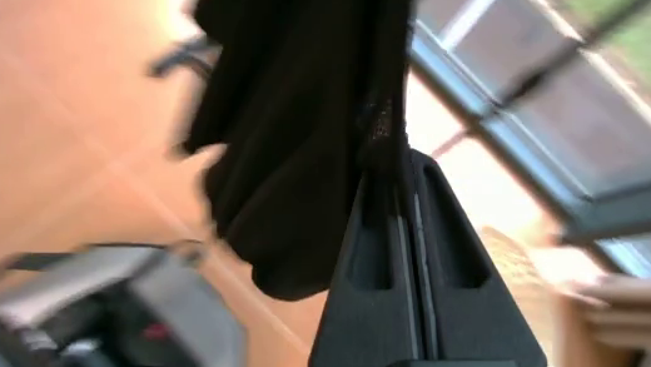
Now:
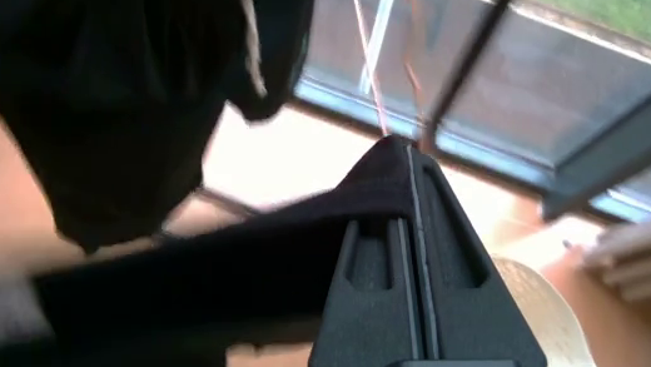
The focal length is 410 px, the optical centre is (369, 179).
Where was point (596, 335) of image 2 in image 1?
[560, 359]
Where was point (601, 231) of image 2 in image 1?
[602, 272]
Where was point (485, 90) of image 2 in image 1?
[562, 99]
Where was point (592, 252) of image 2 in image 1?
[588, 288]
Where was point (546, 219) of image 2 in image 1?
[561, 242]
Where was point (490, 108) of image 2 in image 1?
[558, 119]
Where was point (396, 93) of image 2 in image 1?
[478, 68]
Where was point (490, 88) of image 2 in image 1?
[568, 99]
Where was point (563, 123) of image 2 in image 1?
[619, 161]
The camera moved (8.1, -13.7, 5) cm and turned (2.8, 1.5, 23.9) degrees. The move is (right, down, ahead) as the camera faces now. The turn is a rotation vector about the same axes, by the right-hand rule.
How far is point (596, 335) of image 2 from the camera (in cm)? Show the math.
In image 1: (560, 359)
Lens distortion: small
With the camera's turn undone = (560, 359) rotated by (-2.8, -1.5, -23.9) degrees = (611, 288)
Shift in y = 288 - 335 = -47 px
Pixels from centre = 288 - 179 = 109 px
Depth = (focal length * move down - pixels from centre * move ahead) / shift = (410 * (-13.7) - 109 * 5) / (-47) = (-5617 - 545) / (-47) = -6162 / (-47) = 131.1 cm
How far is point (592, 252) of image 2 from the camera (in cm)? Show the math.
In image 1: (588, 288)
Lens distortion: small
With the camera's turn undone = (588, 288) rotated by (-2.8, -1.5, -23.9) degrees = (606, 211)
Shift in y = 211 - 252 = -41 px
Pixels from centre = 211 - 179 = 32 px
Depth = (focal length * move down - pixels from centre * move ahead) / shift = (410 * (-13.7) - 32 * 5) / (-41) = (-5617 - 160) / (-41) = -5777 / (-41) = 140.9 cm
